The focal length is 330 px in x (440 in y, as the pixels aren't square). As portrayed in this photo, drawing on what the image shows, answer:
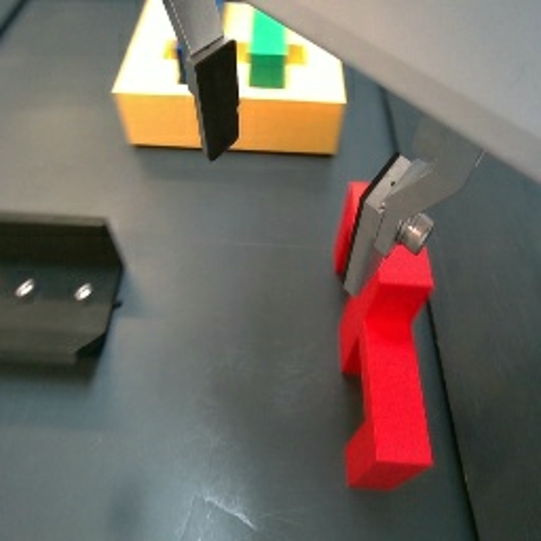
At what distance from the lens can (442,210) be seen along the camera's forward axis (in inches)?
11.75

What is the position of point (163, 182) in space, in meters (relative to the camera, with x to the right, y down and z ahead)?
(-0.106, -0.069, 0.347)

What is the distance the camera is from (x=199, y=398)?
0.251 metres

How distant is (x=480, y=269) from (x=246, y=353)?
192mm

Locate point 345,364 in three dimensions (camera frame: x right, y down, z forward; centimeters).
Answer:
(6.2, 5.4, 25.2)

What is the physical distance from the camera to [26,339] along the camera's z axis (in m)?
0.243

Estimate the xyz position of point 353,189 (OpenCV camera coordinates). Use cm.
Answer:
(7.0, -4.7, 25.6)

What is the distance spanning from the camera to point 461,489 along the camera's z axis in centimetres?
22.8

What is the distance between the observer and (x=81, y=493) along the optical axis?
221 millimetres

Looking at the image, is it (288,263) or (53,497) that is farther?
(288,263)

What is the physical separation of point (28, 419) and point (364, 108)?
0.414m

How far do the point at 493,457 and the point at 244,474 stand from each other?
6.56 inches

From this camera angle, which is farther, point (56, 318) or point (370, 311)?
point (56, 318)

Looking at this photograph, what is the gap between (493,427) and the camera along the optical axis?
0.723 ft

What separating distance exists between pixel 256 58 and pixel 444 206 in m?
0.203

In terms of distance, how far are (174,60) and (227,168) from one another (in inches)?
4.02

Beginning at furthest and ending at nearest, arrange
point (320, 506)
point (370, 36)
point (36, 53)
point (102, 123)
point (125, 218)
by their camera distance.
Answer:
point (36, 53)
point (102, 123)
point (125, 218)
point (320, 506)
point (370, 36)

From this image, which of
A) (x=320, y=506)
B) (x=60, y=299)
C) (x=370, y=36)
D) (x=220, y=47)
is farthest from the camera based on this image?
(x=60, y=299)

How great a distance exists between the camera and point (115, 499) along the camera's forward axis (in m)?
0.220

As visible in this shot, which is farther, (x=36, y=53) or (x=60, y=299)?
(x=36, y=53)

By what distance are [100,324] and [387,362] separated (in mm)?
221

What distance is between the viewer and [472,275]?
0.856ft

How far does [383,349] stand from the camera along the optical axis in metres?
0.198
